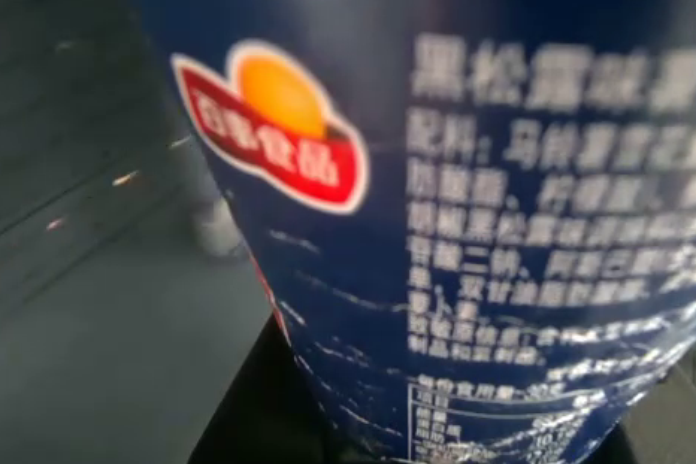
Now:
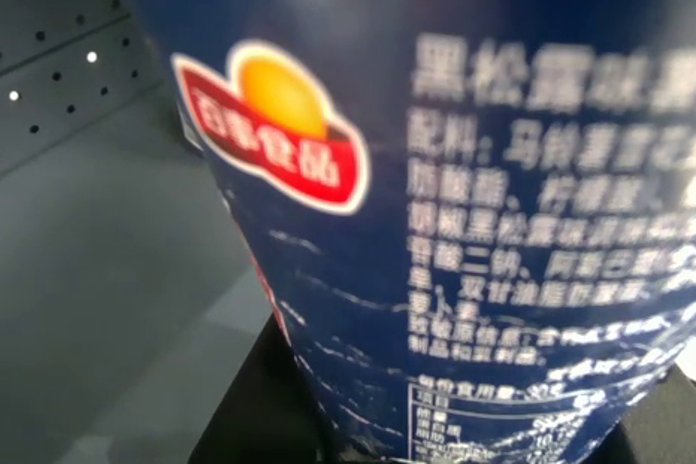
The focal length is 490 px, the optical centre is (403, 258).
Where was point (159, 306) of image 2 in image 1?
[180, 411]
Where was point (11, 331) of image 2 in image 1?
[52, 445]
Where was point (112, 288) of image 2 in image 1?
[139, 397]
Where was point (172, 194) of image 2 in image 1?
[189, 303]
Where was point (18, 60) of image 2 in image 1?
[55, 195]
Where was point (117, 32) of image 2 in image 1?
[137, 158]
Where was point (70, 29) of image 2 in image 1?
[98, 162]
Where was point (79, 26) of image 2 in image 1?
[106, 158]
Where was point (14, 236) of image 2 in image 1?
[52, 354]
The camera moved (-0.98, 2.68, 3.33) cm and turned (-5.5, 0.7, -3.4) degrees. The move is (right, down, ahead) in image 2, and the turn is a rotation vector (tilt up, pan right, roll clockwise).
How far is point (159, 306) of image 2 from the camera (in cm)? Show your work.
Same point in image 1: (180, 411)
Lens distortion: small
With the camera's turn undone = (180, 411) rotated by (5.5, -0.7, 3.4) degrees = (171, 348)
Shift in y = 348 - 306 = 42 px
Pixels from centre = 348 - 258 = 90 px
Depth = (focal length * move down - pixels from centre * move ahead) / shift = (490 * 2.68 - 90 * 3.33) / 42 = (1313.2 - 299.7) / 42 = 1013.5 / 42 = 24.1 cm
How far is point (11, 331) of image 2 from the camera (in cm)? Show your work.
Same point in image 1: (52, 445)
Lens distortion: too large to triangulate
Estimated depth: about 21.0 cm
